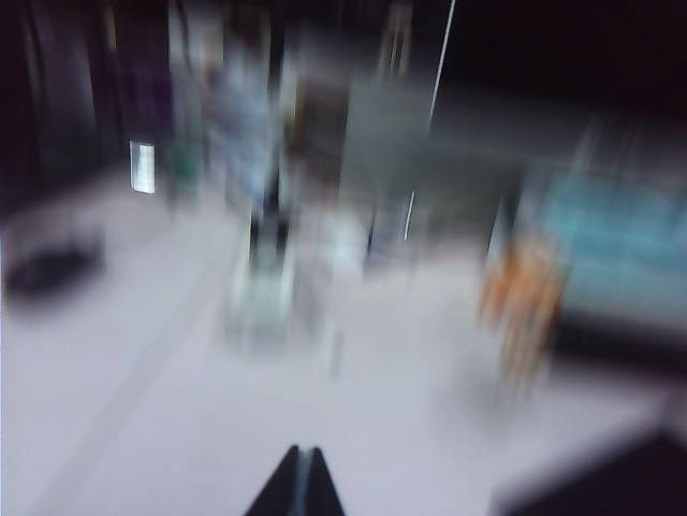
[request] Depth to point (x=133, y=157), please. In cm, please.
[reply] 70.7 cm.
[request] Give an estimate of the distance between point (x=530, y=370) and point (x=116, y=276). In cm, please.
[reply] 40.7 cm.
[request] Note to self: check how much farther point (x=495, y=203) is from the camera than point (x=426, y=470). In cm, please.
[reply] 33.2 cm.
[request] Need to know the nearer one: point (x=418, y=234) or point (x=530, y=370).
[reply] Point (x=530, y=370).
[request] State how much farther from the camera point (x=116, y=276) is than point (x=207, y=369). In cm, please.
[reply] 10.0 cm.
